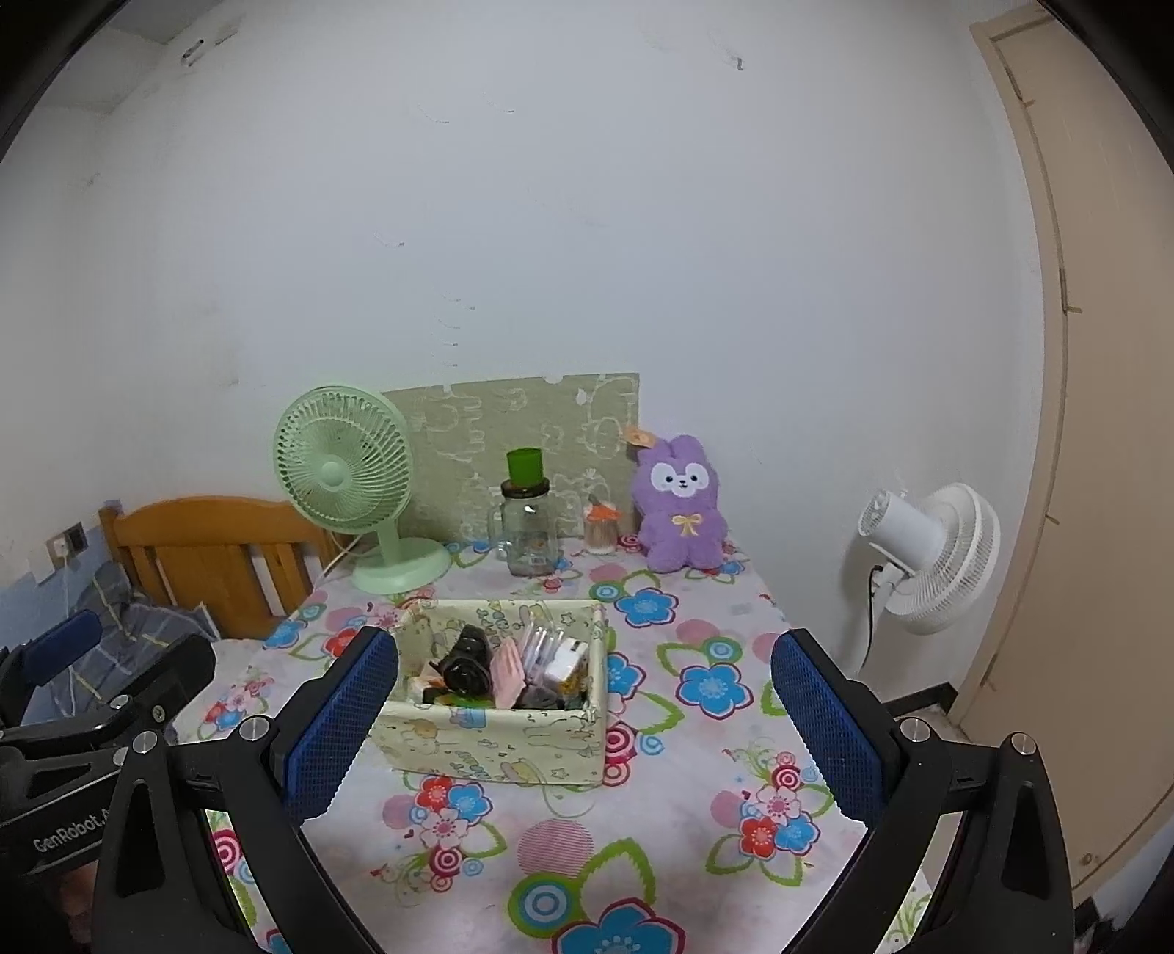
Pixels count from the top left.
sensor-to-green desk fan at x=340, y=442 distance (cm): 51.7
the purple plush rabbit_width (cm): 12.0
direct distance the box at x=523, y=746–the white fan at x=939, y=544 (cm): 73.5
